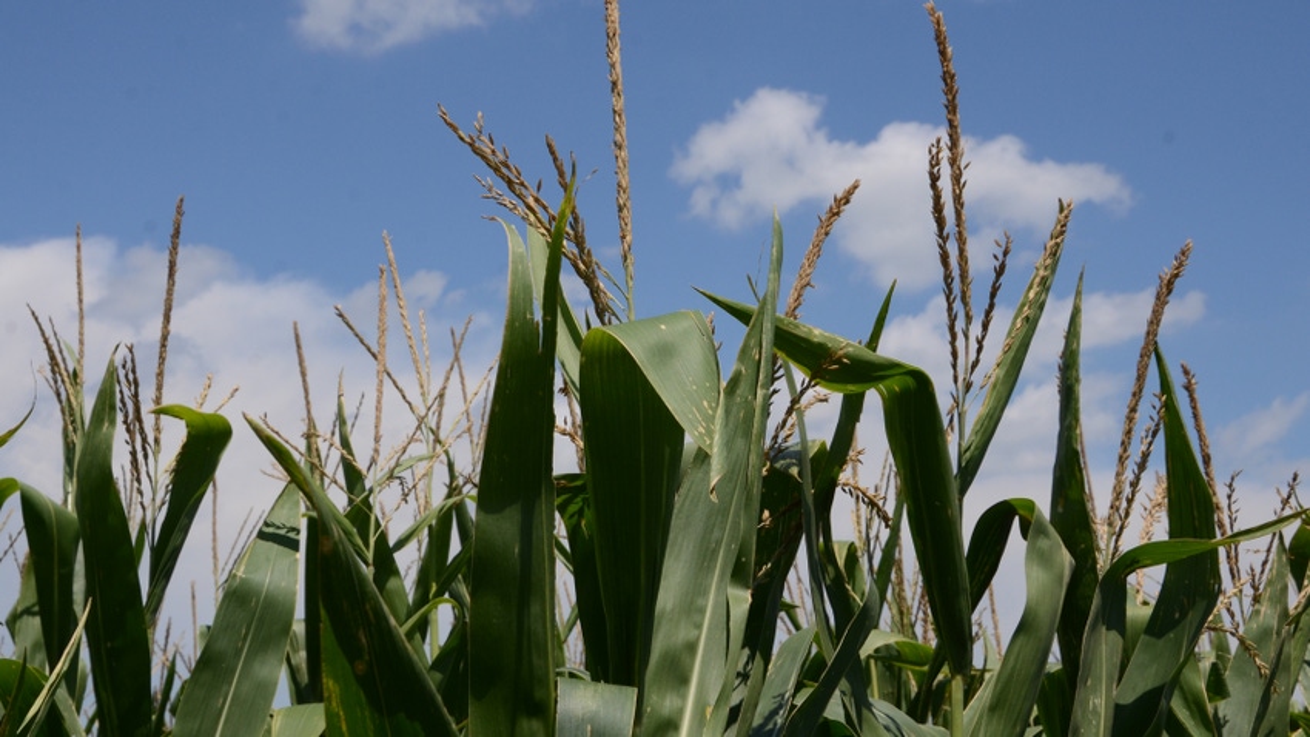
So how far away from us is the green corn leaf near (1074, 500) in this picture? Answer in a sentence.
The camera depth at the green corn leaf near (1074, 500) is 1.89 m.
